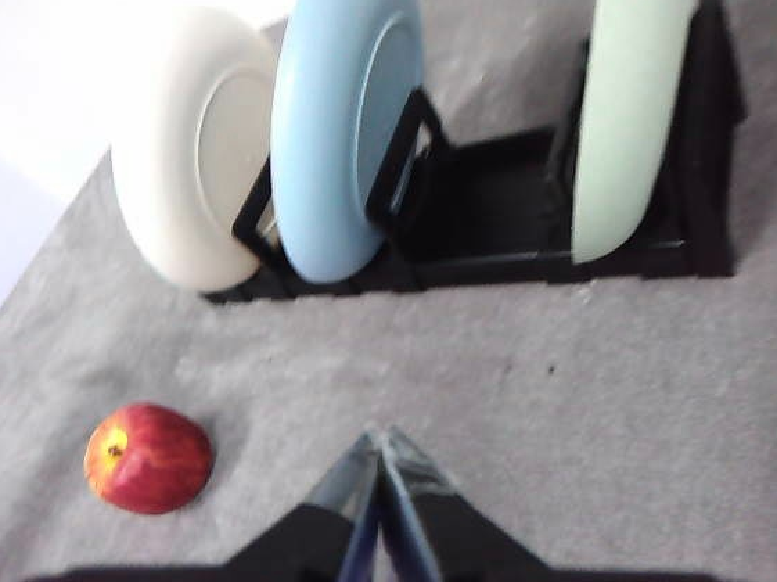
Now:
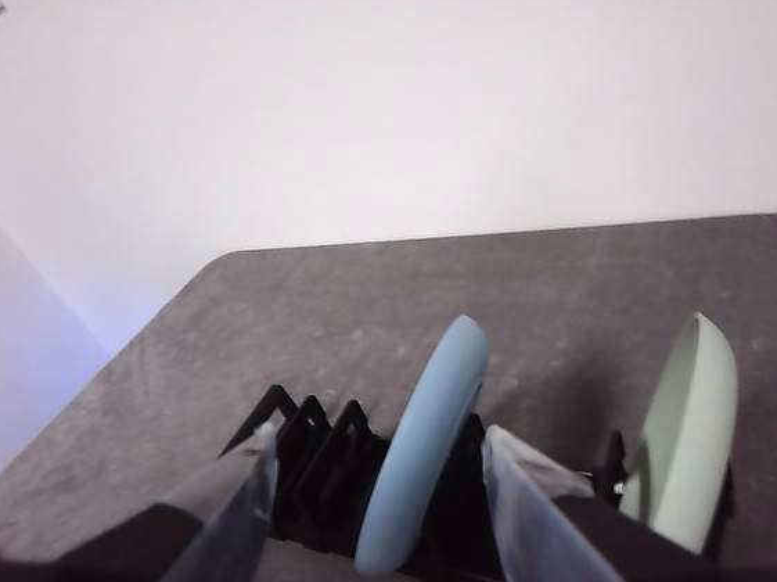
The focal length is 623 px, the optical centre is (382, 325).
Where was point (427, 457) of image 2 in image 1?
[331, 81]
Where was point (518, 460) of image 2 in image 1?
on the gripper
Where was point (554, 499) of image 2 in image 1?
on the gripper
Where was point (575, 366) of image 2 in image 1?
[547, 35]
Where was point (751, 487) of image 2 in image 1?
[765, 79]
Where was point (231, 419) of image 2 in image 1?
hidden
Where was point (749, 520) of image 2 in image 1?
[766, 112]
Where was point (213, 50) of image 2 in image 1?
out of view
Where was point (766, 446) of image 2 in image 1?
out of view
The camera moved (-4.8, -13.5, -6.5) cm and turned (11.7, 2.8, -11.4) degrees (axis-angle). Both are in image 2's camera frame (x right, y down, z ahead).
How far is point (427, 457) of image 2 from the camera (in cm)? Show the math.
In image 1: (331, 81)
Lens distortion: small
With the camera's turn undone = (331, 81) rotated by (-11.7, -2.8, 11.4) degrees = (339, 210)
Disparity in y = 210 - 457 = -247 px
Pixels from centre = 210 - 325 = -115 px
Depth = (focal length × move down - pixels from centre × move ahead) / disparity = (623 × (-13.5) - (-115) × (-6.5)) / (-247) = (-8410.5 - 747.5) / (-247) = -9158 / (-247) = 37.1 cm
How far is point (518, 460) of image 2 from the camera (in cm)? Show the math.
In image 1: it moves with the camera, so can't triangulate
Depth by eye ≈ 11.5 cm
